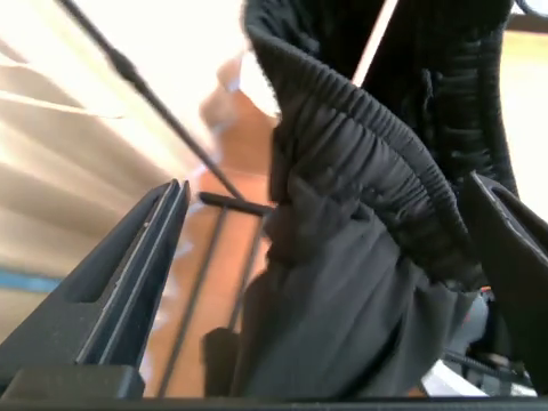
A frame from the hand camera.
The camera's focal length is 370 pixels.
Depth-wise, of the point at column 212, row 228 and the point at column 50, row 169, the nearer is the point at column 50, row 169.
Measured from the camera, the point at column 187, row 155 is 4.7 ft away.
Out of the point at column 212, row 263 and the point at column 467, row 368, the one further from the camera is the point at column 212, row 263.
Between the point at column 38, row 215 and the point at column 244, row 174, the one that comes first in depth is the point at column 38, row 215.
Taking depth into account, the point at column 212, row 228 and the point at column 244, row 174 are 0.8 ft apart.
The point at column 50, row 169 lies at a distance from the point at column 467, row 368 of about 3.5 ft.
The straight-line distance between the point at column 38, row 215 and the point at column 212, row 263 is 2.0 ft.
